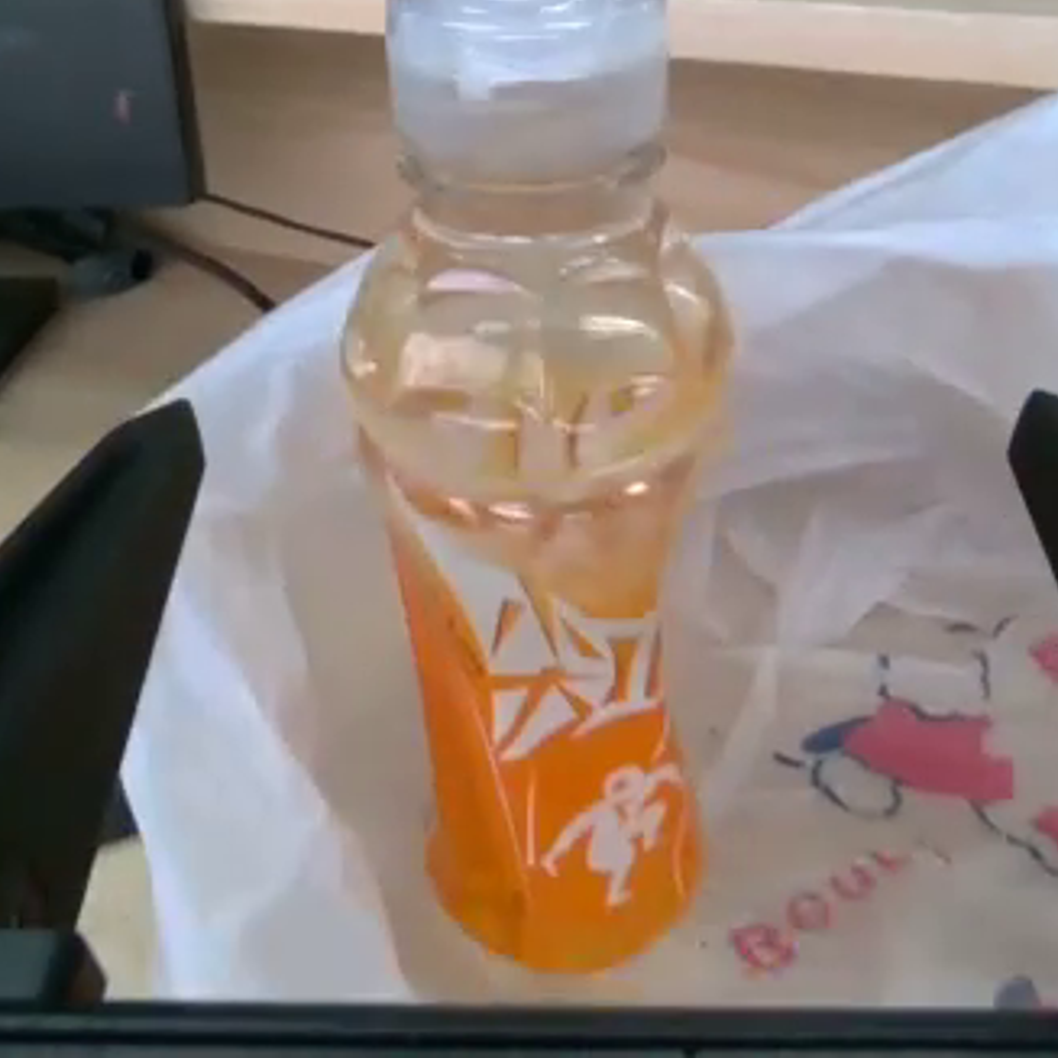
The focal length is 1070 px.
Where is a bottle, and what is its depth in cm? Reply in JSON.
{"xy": [535, 351], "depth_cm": 15.5}
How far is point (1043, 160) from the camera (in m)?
0.210
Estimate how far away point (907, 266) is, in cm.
21.7
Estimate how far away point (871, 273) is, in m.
0.219
